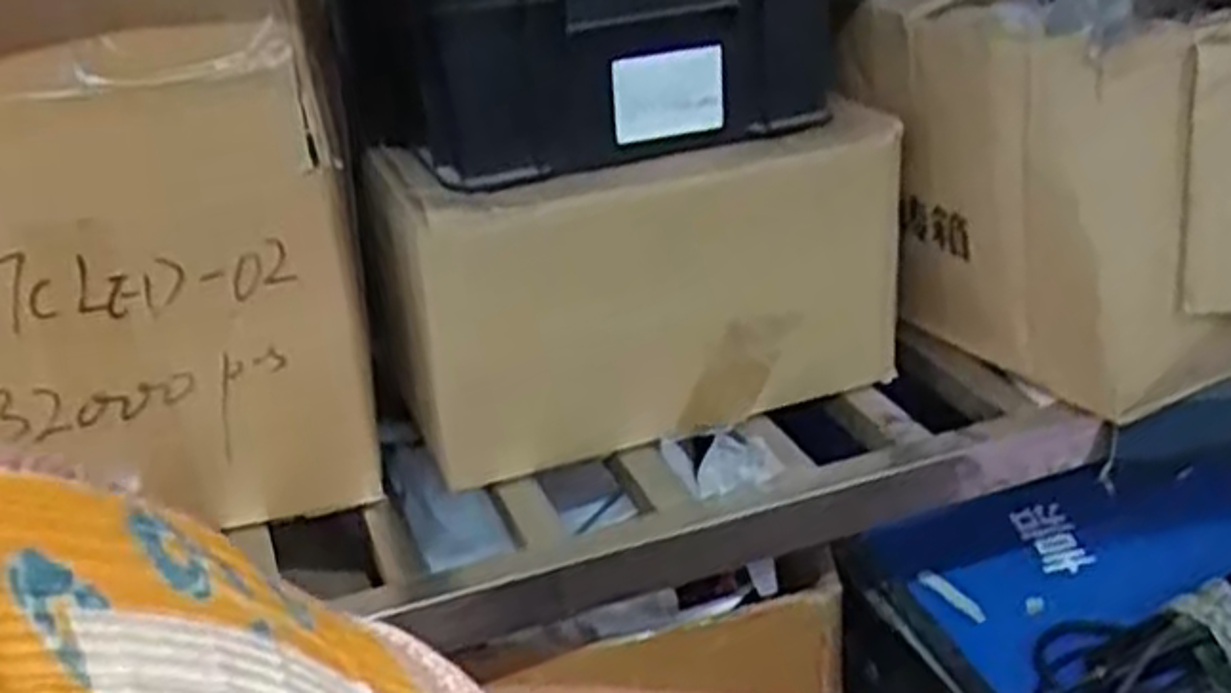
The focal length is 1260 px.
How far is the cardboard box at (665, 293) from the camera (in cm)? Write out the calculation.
Edge pixels: (375, 323), (896, 270)
Physical size ≈ 34.1 cm
Size in the image = √((896 − 375)² + (323 − 270)²) = 524 px
Depth = focal length × physical size ÷ size in the image = 1260 × 34.1 ÷ 524 = 82.0 cm
